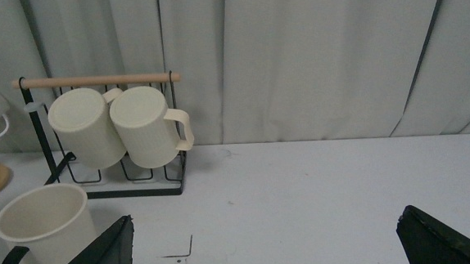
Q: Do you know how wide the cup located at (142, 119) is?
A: Approximately 8.8 centimetres
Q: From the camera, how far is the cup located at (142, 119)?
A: Approximately 41.8 centimetres
